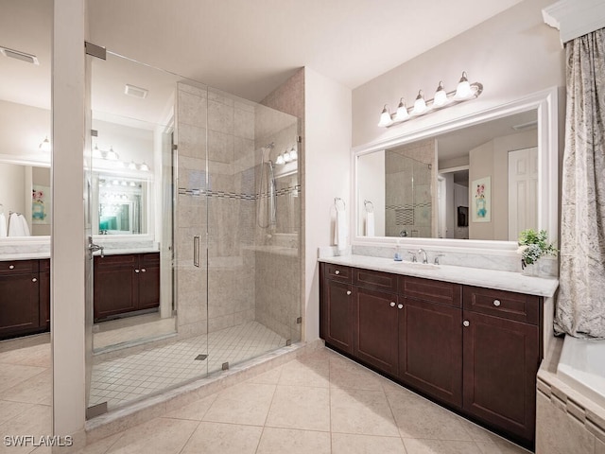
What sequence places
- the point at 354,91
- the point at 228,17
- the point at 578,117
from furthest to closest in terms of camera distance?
1. the point at 354,91
2. the point at 228,17
3. the point at 578,117

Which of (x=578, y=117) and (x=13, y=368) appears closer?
(x=578, y=117)

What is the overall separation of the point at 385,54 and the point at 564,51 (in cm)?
124

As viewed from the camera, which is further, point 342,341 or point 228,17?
point 342,341

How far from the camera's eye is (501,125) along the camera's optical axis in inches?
80.0

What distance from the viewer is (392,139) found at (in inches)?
105

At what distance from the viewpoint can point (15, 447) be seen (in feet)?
4.86

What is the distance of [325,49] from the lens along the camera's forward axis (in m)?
2.38

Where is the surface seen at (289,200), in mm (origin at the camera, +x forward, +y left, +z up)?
(2723, 127, 267)

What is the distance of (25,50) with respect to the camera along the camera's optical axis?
7.58 ft

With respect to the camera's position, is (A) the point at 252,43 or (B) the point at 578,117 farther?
(A) the point at 252,43

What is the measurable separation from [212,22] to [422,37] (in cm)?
165

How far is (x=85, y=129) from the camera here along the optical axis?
156cm

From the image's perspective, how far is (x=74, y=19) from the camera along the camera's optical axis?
1426 millimetres

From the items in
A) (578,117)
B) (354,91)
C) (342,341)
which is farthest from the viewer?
(354,91)

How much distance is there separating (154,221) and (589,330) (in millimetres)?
3119

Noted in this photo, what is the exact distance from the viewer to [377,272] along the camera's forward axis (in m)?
2.20

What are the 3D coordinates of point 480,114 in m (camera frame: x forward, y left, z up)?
(2.10, -1.36, 0.86)

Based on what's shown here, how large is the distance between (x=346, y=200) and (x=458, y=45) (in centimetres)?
162

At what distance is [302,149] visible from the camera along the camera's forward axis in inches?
107

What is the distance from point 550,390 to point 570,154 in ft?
4.34

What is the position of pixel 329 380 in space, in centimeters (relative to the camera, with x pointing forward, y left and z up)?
(217, -21, -121)

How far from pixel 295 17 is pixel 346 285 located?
7.08 feet
